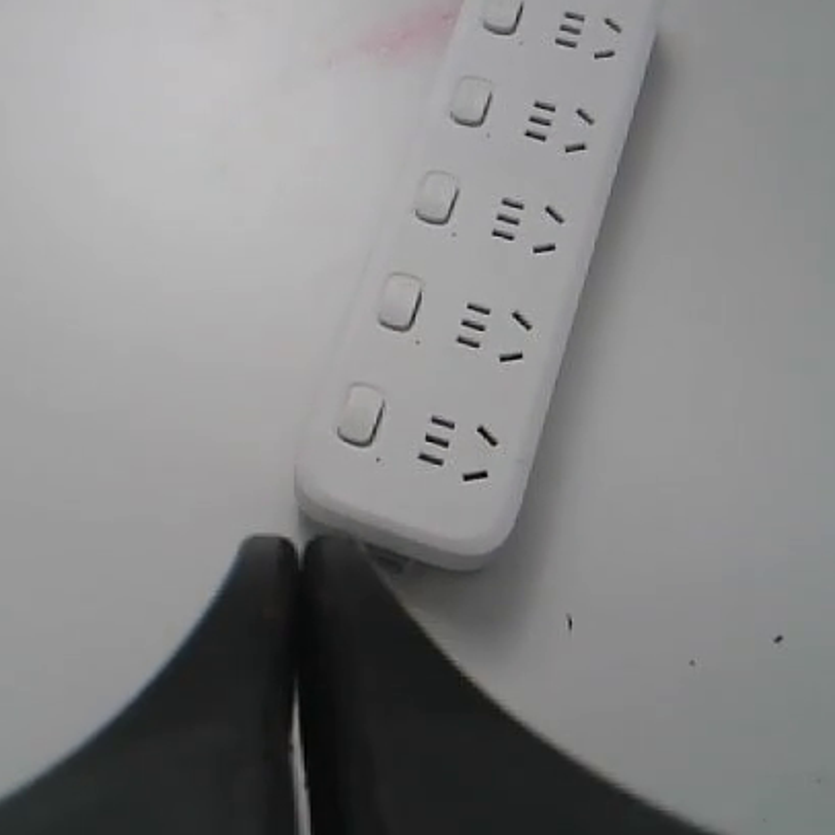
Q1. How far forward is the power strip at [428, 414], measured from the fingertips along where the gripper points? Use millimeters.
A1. 193 millimeters

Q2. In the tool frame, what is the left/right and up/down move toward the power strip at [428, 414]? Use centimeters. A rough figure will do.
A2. 4 centimeters to the right, 5 centimeters down

